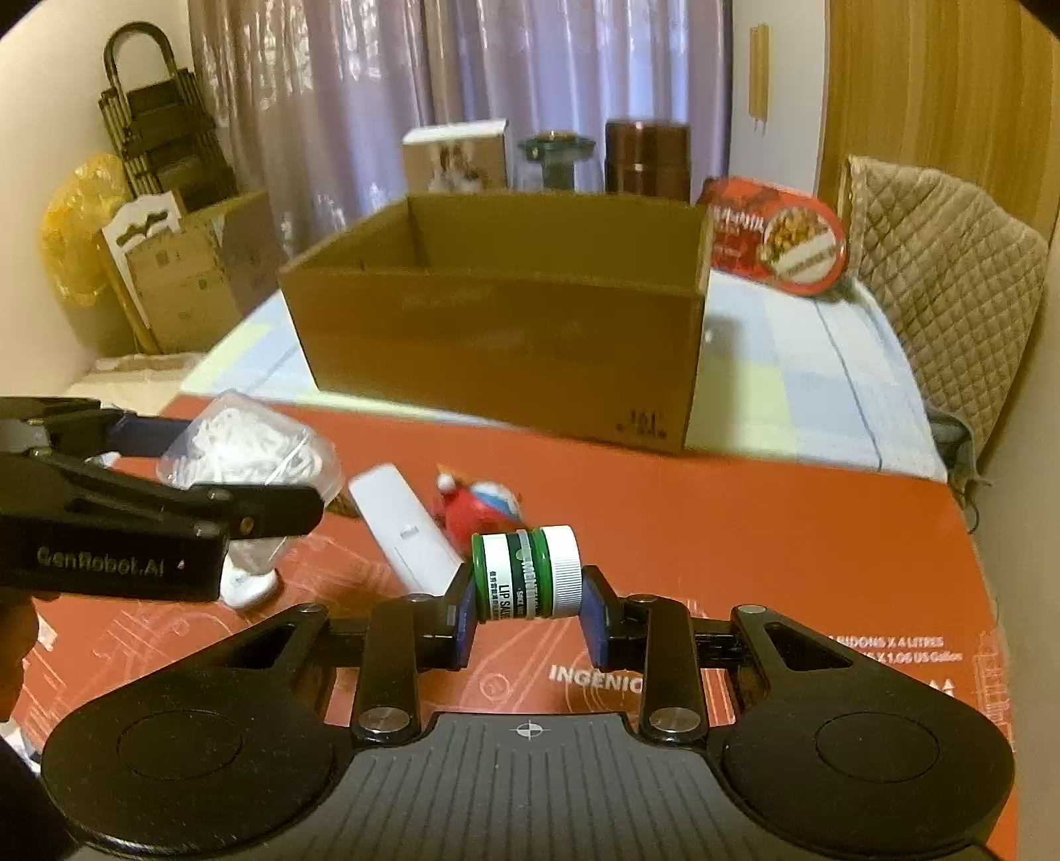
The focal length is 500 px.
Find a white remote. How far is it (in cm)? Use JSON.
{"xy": [405, 537], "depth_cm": 29.4}
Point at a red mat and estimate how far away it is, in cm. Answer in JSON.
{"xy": [762, 530], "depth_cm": 29.5}
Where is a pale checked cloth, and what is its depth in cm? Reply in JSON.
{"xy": [795, 371], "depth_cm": 41.4}
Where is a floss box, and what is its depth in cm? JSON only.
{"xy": [246, 448], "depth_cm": 16.1}
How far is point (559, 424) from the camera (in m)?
0.366
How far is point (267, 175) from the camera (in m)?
1.455
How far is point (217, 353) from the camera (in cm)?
52.1
